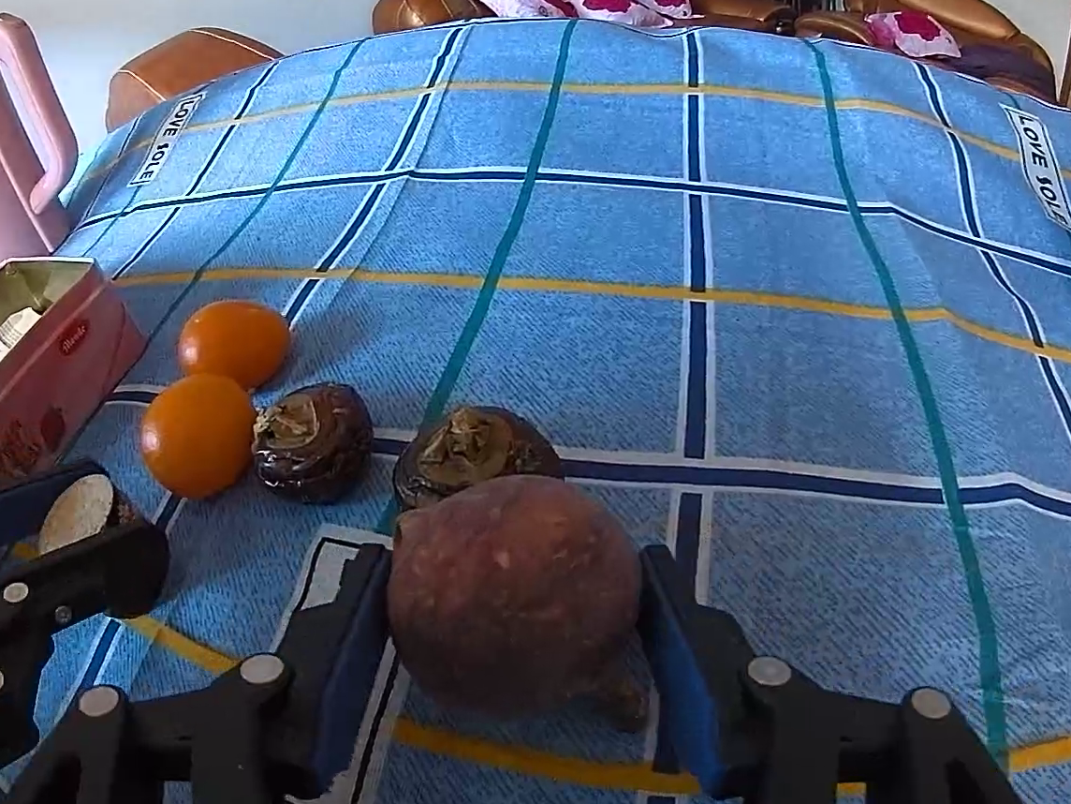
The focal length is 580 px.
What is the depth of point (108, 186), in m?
0.369
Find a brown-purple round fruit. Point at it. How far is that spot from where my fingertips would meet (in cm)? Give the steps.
Where the fingertips would meet: pixel (515, 567), depth ≈ 12.9 cm
Brown-purple round fruit: pixel (516, 577), depth ≈ 9.0 cm
Forward = object depth - fingertip depth = 9.0 - 12.9 = -3.9 cm
Right of the fingertips ≈ 0.0 cm
Down from the fingertips ≈ -0.9 cm
Total distance = sqrt(forward^2 + right^2 + down^2) = sqrt((-3.9)^2 + 0.0^2 + (-0.9)^2) = 4.0 cm
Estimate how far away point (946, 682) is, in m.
0.091
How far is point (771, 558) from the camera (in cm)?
12.6
